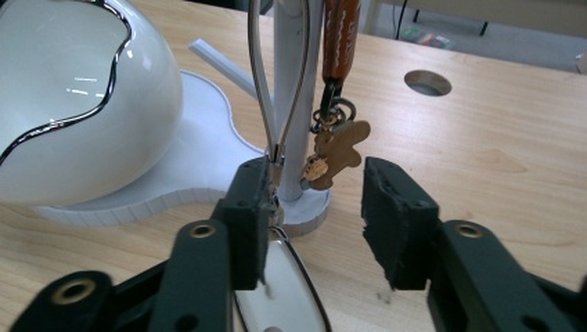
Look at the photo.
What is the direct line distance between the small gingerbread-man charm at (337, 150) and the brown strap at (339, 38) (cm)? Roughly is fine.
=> 7 centimeters
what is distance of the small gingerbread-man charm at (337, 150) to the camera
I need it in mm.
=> 170 millimeters
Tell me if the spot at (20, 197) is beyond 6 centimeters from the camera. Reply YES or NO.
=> YES
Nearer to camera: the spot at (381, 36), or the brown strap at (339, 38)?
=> the brown strap at (339, 38)
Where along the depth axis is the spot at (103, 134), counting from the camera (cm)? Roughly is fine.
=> 14 centimeters
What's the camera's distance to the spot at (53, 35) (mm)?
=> 195 millimeters
